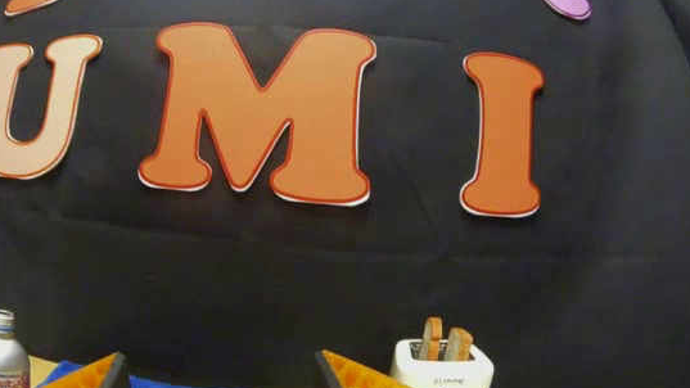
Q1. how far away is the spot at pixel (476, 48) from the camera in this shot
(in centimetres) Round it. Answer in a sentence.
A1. The spot at pixel (476, 48) is at a depth of 65 centimetres.

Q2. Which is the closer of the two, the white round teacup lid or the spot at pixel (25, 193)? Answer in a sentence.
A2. I can't tell, because I don't see any white round teacup lid.

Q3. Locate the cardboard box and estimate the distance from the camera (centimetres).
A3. This image doesn't seem to have a cardboard box in it.

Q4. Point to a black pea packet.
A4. I don't see a black pea packet.

